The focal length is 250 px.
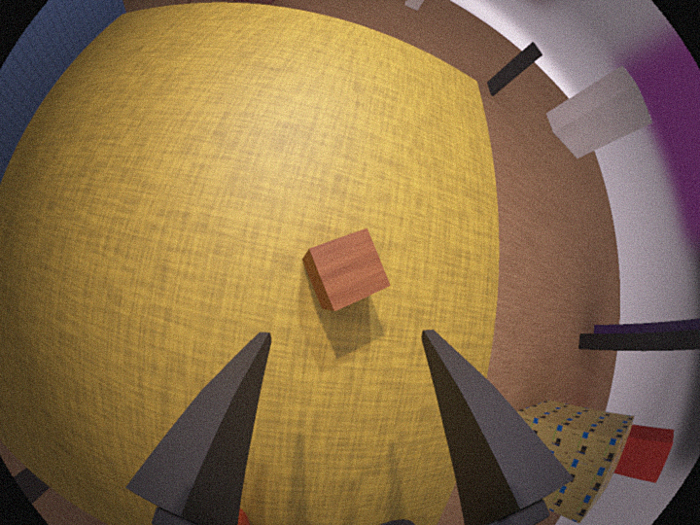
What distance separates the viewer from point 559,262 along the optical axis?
1436mm

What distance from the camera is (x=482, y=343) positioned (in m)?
0.255

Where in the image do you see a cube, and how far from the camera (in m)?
[345,270], 0.171 m

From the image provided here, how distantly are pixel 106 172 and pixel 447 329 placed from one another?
40.1cm

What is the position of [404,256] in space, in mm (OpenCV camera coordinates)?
(54, -6, 239)

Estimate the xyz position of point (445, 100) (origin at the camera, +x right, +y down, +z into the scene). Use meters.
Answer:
(0.146, -0.247, 0.305)

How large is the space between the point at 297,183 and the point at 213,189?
79 mm

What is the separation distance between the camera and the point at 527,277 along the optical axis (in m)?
1.261

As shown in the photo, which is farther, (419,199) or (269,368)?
(419,199)

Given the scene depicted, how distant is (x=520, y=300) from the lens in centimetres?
121.2

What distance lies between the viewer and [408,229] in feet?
0.802

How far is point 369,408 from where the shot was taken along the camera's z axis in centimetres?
20.6

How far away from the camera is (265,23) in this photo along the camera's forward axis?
0.238m

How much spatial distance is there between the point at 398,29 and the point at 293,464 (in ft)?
7.889

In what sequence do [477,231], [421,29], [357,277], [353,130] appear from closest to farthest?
[357,277] → [353,130] → [477,231] → [421,29]

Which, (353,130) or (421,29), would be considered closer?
(353,130)

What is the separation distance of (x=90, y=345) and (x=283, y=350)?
0.199 meters

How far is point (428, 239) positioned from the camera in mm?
250
